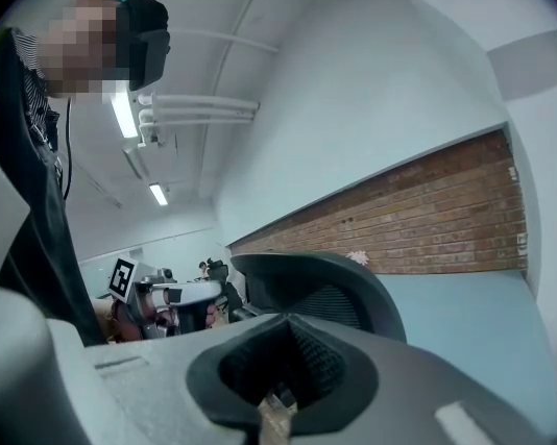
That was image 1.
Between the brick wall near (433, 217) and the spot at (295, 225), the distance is 1.3 m.
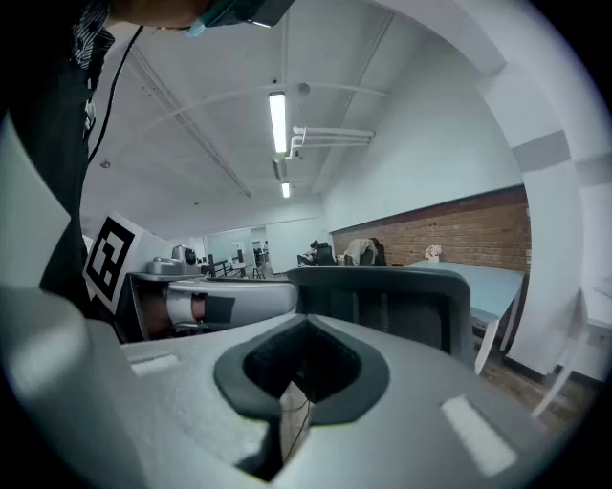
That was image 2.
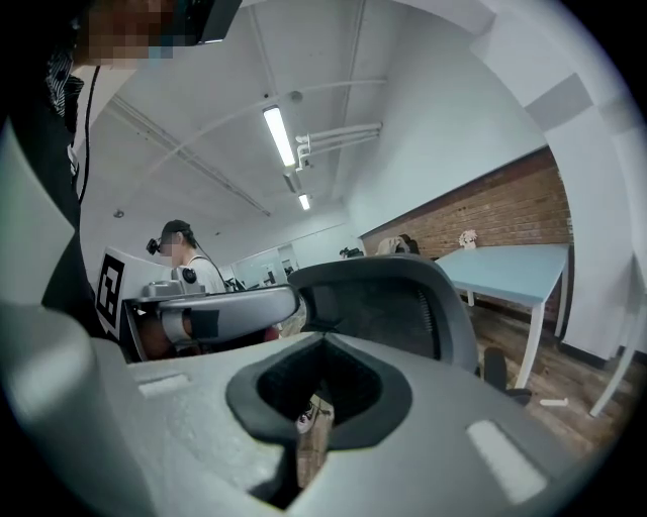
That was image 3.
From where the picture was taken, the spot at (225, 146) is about 2.0 m away.
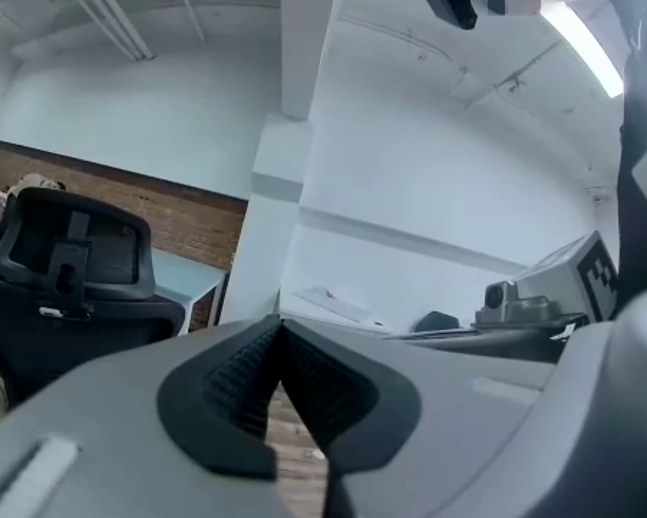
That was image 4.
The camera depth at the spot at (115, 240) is 0.3 m.
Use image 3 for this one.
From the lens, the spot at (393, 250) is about 2.2 m away.
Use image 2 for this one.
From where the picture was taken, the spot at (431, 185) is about 1.3 m away.
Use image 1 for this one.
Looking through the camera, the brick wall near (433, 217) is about 0.7 m away.
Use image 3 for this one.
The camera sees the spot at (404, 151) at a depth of 1.7 m.
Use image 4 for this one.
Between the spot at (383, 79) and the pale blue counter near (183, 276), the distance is 2.6 m.
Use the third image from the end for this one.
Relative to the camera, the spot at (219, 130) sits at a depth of 2.1 m.
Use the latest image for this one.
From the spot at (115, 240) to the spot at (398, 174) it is 2.1 m.
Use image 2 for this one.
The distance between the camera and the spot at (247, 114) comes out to 1.9 m.
